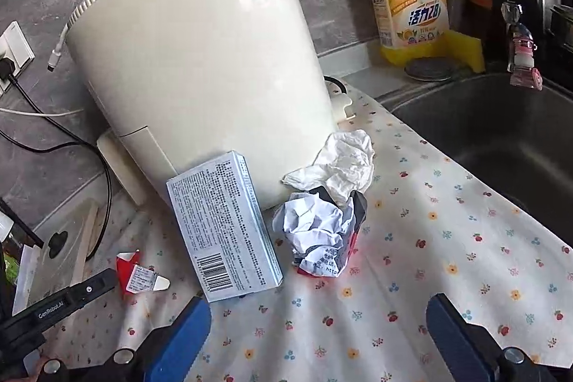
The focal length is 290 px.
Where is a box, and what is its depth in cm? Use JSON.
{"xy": [214, 202], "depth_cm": 20.4}
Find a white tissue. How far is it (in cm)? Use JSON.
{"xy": [344, 164], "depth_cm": 25.8}
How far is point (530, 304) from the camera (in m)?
0.148
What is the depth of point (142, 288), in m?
0.245
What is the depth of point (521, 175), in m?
0.410
